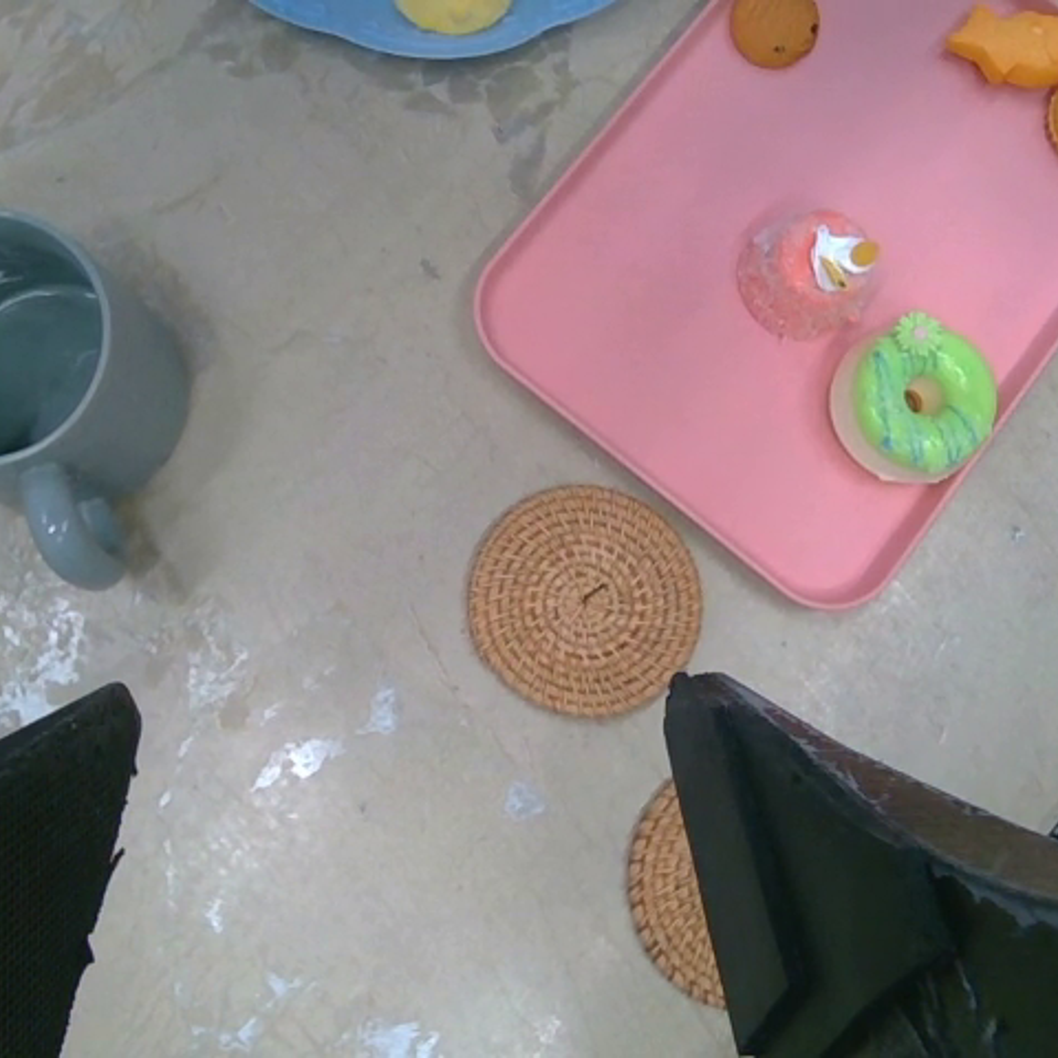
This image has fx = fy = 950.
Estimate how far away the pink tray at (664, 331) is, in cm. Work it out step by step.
True size ≈ 22.3 cm
Edges: (647, 75), (1032, 383)
Apparent size = √((1032 − 647)² + (383 − 75)²) = 493 px
Distance from the camera = focal length × true size / apparent size = 950 × 22.3 / 493 = 43.0 cm
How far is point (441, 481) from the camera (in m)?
0.409
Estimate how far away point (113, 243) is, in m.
0.410
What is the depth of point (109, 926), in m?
0.380
